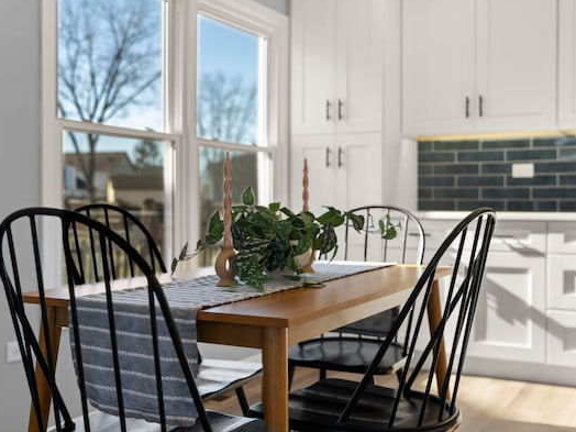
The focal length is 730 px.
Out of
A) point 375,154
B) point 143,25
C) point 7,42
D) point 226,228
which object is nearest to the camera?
point 226,228

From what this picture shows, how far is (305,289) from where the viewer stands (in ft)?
6.61

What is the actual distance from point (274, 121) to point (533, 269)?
5.64 ft

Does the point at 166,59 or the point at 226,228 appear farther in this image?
the point at 166,59

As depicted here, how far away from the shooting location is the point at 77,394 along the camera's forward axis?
9.74 ft

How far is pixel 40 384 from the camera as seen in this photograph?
1.81 m

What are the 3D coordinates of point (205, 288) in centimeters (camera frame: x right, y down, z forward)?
(-22, 20, 197)

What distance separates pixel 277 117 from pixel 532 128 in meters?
1.47

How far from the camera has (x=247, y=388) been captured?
374 centimetres

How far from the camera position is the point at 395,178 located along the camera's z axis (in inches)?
173

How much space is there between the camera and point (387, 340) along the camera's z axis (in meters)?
1.61

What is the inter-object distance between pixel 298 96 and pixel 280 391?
3150mm

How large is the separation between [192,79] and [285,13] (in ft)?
3.57

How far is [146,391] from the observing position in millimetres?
1517

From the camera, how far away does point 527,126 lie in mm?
4046

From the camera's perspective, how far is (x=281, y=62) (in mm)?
4454

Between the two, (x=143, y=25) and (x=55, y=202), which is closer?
(x=55, y=202)

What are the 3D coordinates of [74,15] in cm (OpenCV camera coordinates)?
(-89, -83, 302)

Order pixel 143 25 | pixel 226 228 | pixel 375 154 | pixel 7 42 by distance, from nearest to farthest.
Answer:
pixel 226 228 < pixel 7 42 < pixel 143 25 < pixel 375 154

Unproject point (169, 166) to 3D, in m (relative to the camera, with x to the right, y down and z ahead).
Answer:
(-0.58, -0.24, 3.60)

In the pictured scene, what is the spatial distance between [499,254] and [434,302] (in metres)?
1.62

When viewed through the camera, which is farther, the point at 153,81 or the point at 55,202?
the point at 153,81

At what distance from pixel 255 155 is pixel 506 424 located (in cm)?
207
